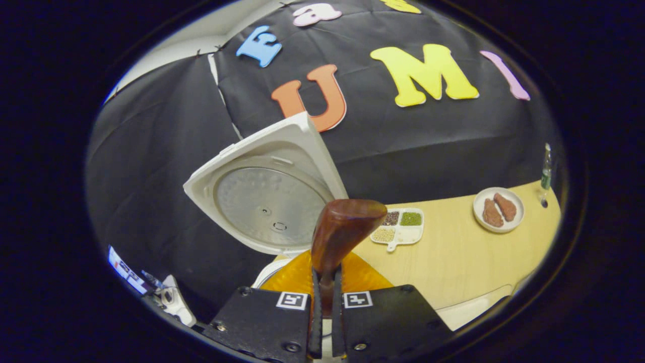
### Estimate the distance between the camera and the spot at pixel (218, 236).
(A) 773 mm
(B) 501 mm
A

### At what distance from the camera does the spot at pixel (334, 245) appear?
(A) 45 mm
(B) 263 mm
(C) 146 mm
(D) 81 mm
D

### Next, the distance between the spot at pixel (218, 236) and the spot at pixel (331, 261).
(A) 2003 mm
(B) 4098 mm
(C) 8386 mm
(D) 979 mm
D

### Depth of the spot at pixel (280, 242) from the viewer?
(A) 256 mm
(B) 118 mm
A

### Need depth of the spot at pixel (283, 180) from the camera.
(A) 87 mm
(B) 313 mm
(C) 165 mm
C

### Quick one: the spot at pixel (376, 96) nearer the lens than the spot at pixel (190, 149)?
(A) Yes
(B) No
A

